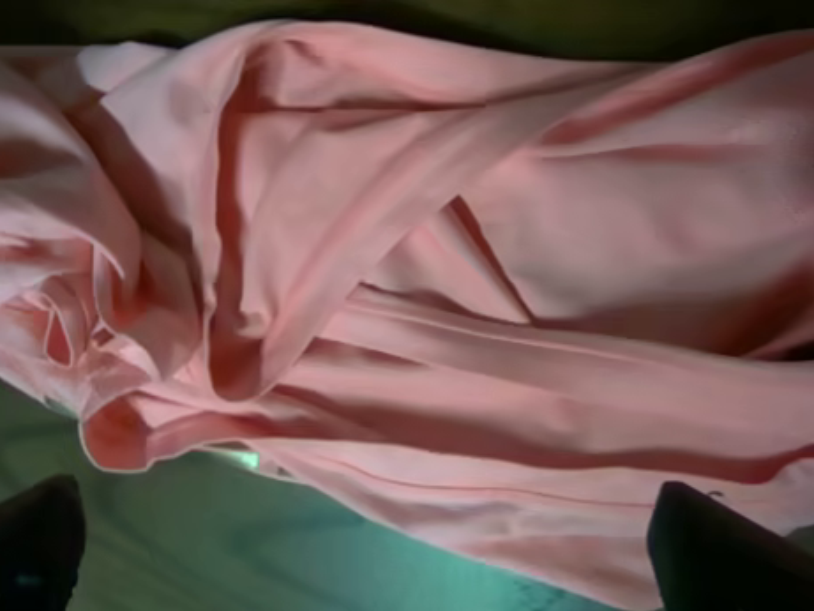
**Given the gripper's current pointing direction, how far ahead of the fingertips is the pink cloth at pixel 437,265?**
around 12 cm

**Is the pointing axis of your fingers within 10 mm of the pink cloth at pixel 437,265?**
no

